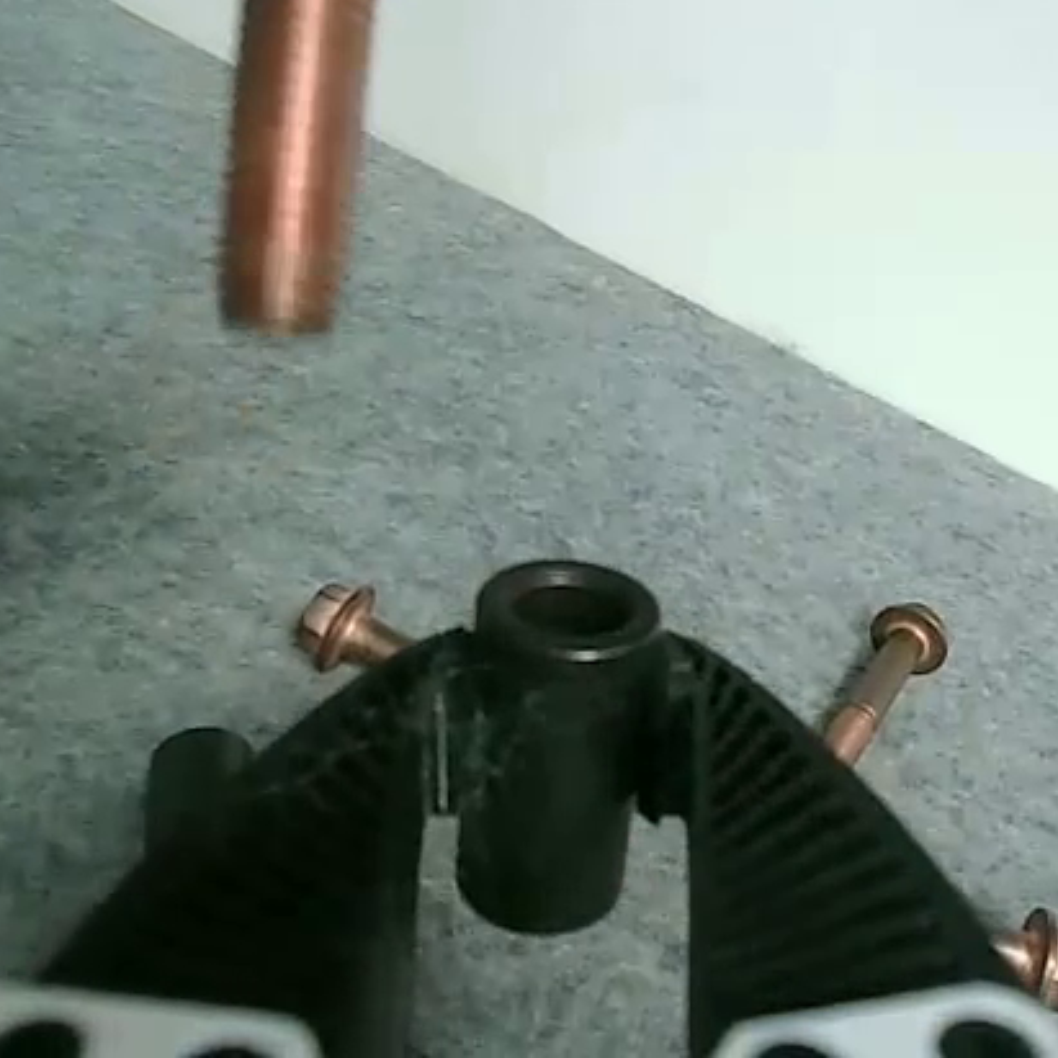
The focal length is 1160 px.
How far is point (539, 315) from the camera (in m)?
0.411
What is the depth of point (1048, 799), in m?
0.281
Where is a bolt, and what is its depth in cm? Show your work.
Pixel: (343, 631)
Opposite edges: (311, 656), (371, 611)
Apparent size = √((371 - 311)² + (656 - 611)²) = 75 px
True size ≈ 1.5 cm
Depth = focal length × true size / apparent size = 1160 × 1.5 / 75 = 23.2 cm
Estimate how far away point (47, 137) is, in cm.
40.8
